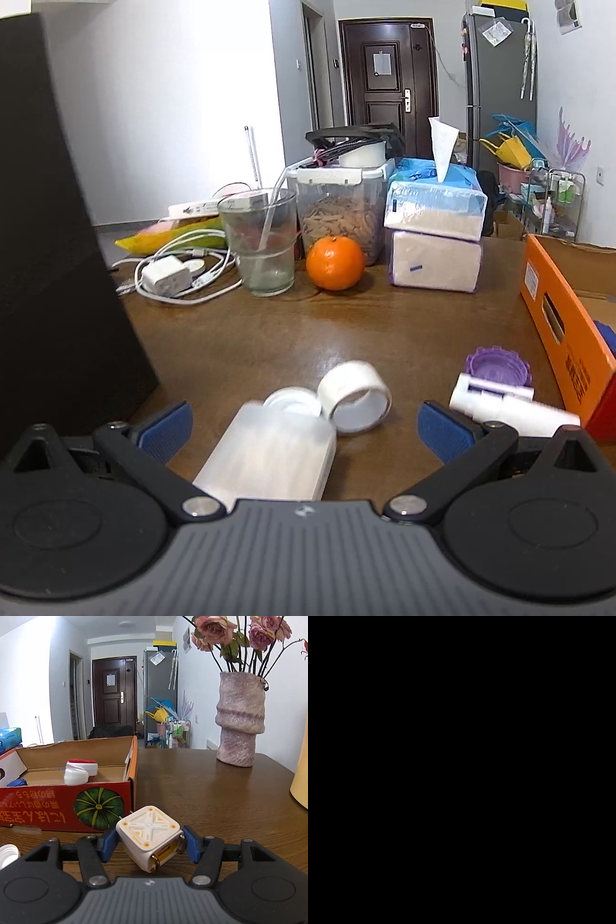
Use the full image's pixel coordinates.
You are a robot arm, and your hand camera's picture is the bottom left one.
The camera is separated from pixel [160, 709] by 250.0 cm.
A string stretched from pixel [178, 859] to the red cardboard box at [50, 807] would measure 15.8 cm.
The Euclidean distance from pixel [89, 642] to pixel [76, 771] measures 491.4 cm.
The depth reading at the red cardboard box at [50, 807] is 18.0 cm.
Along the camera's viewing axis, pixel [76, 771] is 16.7 cm out.
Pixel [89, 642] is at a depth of 343.0 cm.
